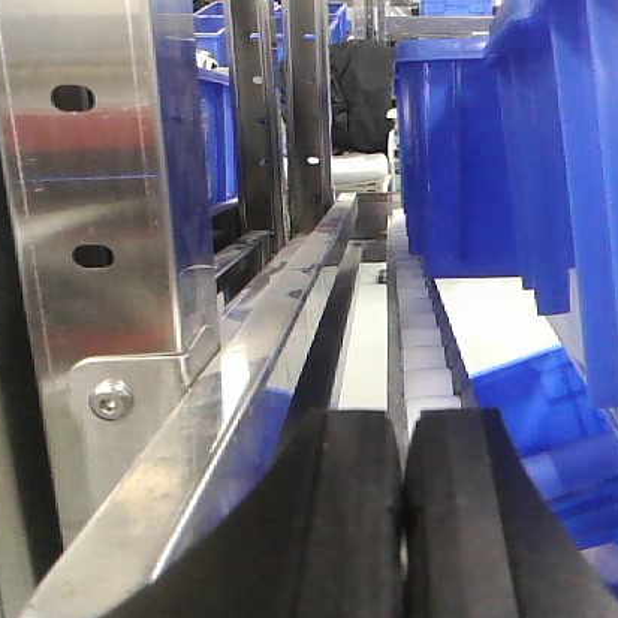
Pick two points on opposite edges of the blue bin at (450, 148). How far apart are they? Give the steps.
Physical size ≈ 17.1 cm
Opposite edges: (438, 39), (466, 275)
Size in pixels = √((466 - 438)² + (275 - 39)²) = 238 px
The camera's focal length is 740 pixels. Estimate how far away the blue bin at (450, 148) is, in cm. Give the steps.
Distance from the camera = focal length × physical size / size in pixels = 740 × 17.1 / 238 = 53.2 cm
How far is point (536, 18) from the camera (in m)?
0.258
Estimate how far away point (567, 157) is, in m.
0.240
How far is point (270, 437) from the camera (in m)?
0.252
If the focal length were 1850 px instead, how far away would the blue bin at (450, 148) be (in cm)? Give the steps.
Distance from the camera = focal length × physical size / size in pixels = 1850 × 17.1 / 238 = 132.9 cm
